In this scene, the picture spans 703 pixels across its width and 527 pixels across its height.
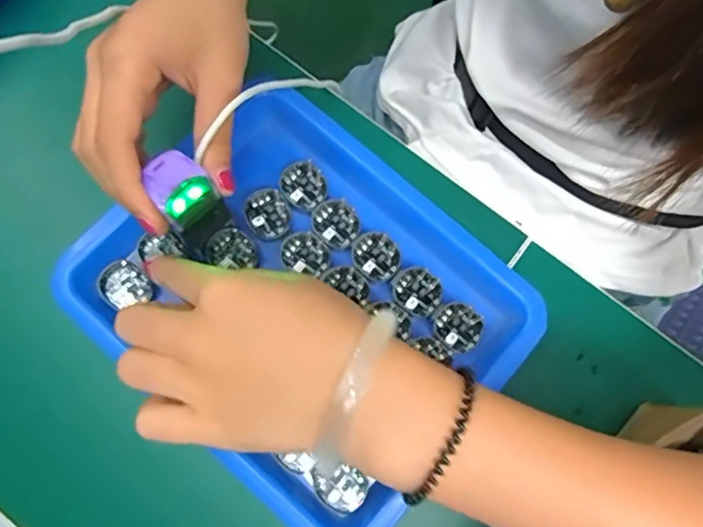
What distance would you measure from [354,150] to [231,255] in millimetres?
95

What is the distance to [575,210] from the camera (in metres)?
0.35

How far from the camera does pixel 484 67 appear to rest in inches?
13.14

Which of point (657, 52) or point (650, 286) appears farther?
point (650, 286)

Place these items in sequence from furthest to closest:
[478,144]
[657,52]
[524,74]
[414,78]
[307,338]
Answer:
[414,78]
[478,144]
[524,74]
[307,338]
[657,52]

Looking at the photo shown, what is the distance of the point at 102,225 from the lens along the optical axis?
302mm

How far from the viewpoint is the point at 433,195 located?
361 millimetres

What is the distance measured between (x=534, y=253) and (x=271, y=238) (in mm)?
156

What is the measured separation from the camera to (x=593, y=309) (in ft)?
1.10

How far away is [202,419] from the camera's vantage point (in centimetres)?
22.5

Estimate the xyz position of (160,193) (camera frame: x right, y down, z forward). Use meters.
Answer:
(-0.084, -0.031, 0.250)

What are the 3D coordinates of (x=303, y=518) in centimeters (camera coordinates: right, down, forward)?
(-2.4, 12.7, 28.0)

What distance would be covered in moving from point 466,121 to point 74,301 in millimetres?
256

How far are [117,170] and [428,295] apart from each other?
0.565ft

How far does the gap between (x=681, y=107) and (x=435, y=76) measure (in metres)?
0.24

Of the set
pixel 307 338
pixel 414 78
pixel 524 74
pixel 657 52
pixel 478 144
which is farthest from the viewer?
pixel 414 78

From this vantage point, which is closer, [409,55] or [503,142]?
[503,142]

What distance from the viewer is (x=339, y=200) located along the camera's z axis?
327mm

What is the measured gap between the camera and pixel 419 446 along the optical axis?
0.19 metres

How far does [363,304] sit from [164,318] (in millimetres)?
116

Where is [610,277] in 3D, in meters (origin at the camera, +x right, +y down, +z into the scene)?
(0.175, 0.009, 0.383)

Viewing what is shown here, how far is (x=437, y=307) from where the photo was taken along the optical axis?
1.035 ft

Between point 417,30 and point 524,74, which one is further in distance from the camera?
point 417,30
